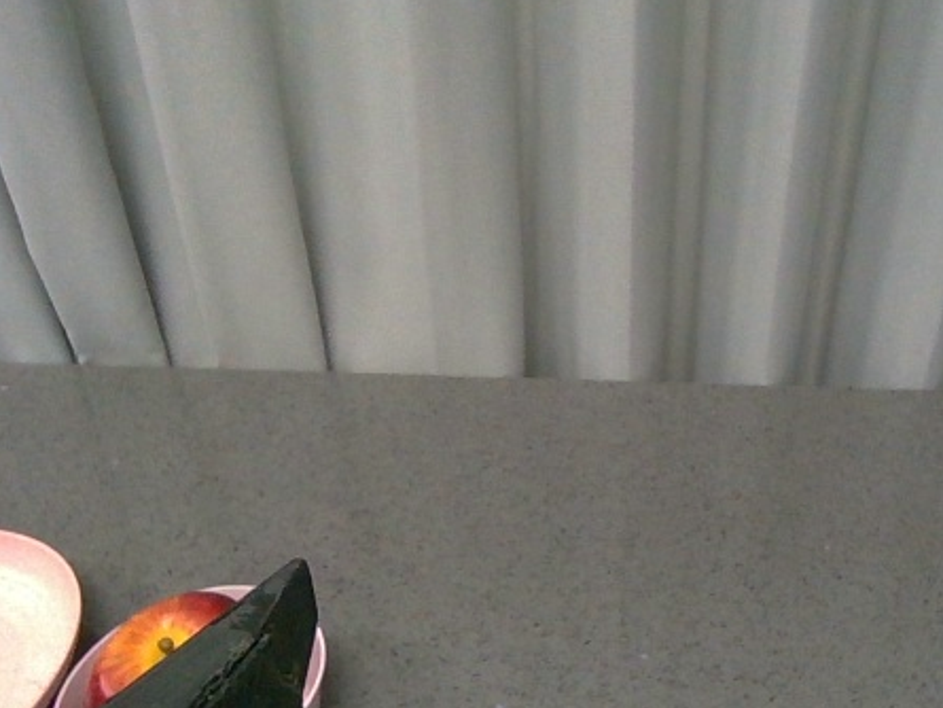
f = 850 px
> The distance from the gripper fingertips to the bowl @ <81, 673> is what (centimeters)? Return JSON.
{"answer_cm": 40.7}
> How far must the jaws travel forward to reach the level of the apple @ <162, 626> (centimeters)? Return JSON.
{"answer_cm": 21.0}
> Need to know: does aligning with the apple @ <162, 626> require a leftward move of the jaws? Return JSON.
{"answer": true}
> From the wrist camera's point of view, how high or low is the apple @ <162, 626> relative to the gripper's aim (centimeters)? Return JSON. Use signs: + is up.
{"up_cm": -22.3}
